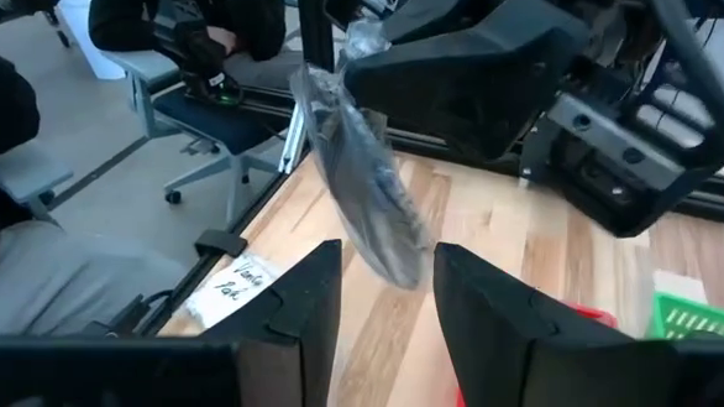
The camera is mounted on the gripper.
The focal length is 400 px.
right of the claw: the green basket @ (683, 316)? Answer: Yes.
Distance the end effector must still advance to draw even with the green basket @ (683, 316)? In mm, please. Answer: 185
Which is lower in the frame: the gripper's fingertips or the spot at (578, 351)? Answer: The spot at (578, 351).
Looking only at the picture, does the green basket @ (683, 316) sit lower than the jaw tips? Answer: Yes.
